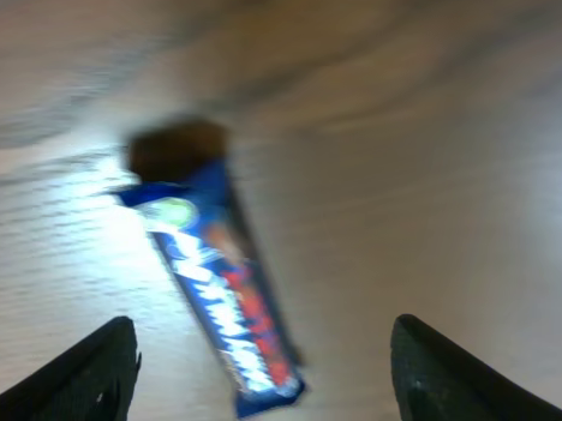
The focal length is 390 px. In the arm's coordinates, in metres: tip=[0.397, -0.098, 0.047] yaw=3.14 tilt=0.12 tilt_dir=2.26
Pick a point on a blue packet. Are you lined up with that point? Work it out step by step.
Blue packet: at (189, 209)
Where the gripper would land: (247, 218)
Gap right in the picture ≈ -0.020 m
Gap up in the picture ≈ 0.012 m
Picture right, in the arm's axes = (cos(yaw), sin(yaw)) = (cos(3.14), sin(3.14)) = (-1.000, 0.002)
Picture up, in the arm's axes = (-sin(yaw), cos(yaw)) = (-0.002, -1.000)
Move = gap right × picture right + gap up × picture up = -0.020 × (-1.000, 0.002) + 0.012 × (-0.002, -1.000) = (0.020, -0.012) m
Goal = tip + move = (0.397, -0.098) + (0.020, -0.012) = (0.417, -0.110) m
Length of the move = √(0.020² + (-0.012)²) = 0.023 m
Lined up (within 0.02 m)? 0.023 ≥ 0.02, so no
